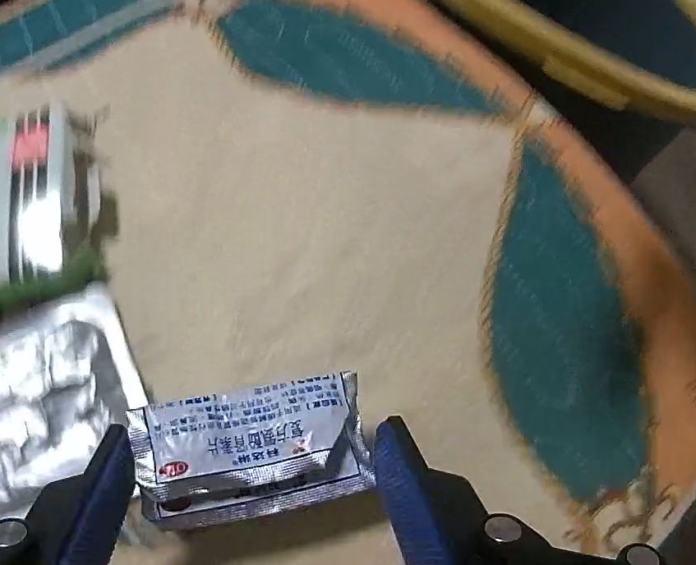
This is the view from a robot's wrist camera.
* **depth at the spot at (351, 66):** 215 millimeters
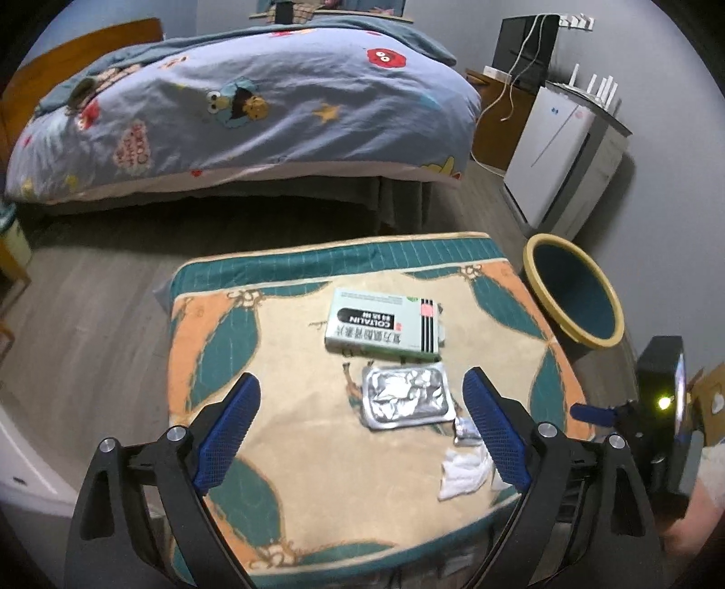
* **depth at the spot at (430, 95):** 385 millimeters
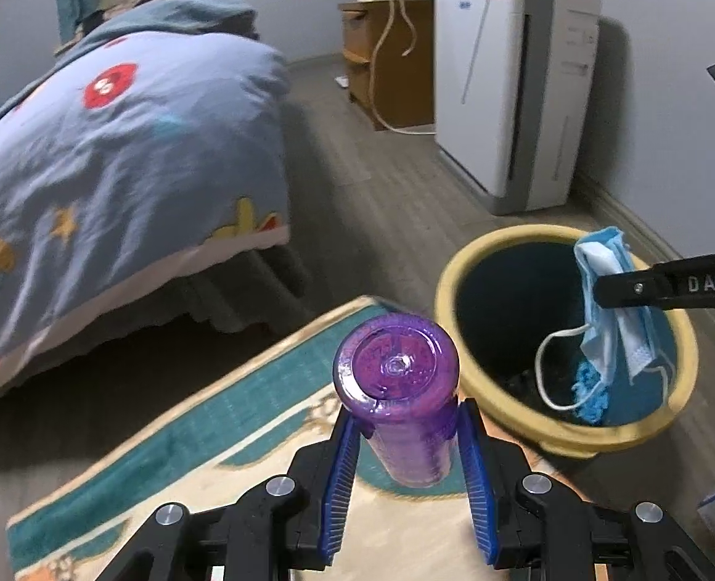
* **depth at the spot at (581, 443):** 213 millimeters
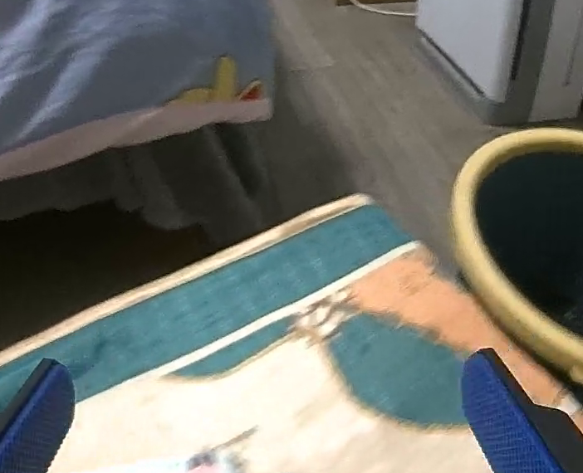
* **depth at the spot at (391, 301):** 344 millimeters
